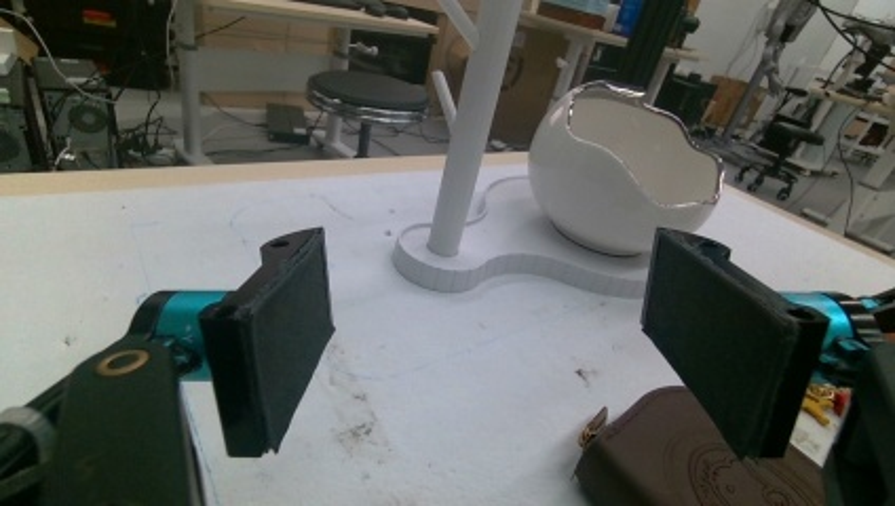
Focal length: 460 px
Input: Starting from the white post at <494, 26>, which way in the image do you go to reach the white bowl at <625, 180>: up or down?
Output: down
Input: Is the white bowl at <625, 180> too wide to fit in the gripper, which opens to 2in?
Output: yes
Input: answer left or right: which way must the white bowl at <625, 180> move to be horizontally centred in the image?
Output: left
